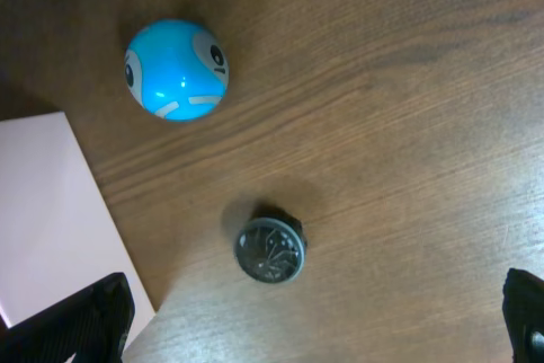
Query: I need to point straight at the blue ball @ <177, 63>. How much left/right, how much up/down? No need to be exact. Reply in plain English.
Result: Shift 7 cm left and 4 cm up.
Query: How far ahead of the fingertips is the blue ball @ <177, 63>, measured along the gripper's pointing direction? No need to be exact. Reply in plain English.
Result: 13 cm or so.
